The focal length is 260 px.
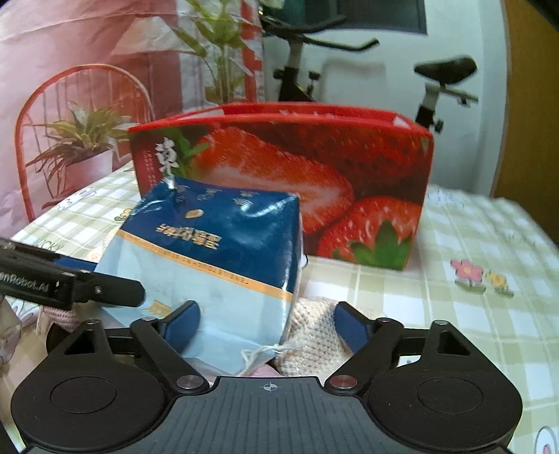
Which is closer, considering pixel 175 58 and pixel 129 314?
pixel 129 314

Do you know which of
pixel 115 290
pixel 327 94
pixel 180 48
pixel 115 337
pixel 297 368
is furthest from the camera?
pixel 327 94

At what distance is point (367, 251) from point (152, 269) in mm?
180

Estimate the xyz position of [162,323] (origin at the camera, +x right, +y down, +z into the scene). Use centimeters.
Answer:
(-4.2, 3.2, 9.5)

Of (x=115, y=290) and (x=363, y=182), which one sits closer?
(x=115, y=290)

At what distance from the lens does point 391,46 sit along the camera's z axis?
0.842 m

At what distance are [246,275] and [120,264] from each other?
11.0cm

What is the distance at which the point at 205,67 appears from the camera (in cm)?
70.4

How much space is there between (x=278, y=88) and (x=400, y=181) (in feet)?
3.497

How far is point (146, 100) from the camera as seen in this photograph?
1.990 ft

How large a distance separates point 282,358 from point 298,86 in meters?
1.130

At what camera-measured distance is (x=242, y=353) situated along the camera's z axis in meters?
0.123

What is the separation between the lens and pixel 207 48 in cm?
67.4

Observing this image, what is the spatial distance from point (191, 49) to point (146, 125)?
2.108 feet

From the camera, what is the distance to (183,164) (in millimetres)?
245

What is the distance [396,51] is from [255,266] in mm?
1279

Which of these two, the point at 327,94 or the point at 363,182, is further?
the point at 327,94

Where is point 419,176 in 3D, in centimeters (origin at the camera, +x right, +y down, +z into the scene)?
(11.7, -5.1, 17.1)

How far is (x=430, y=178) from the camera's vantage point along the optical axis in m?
1.043

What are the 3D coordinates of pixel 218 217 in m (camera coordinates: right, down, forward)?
(-0.031, -0.017, 0.167)

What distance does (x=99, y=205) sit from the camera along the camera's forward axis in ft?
1.291

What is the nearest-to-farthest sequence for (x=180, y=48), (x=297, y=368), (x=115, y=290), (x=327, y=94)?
(x=297, y=368), (x=115, y=290), (x=180, y=48), (x=327, y=94)

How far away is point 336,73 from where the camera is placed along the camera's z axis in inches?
42.18
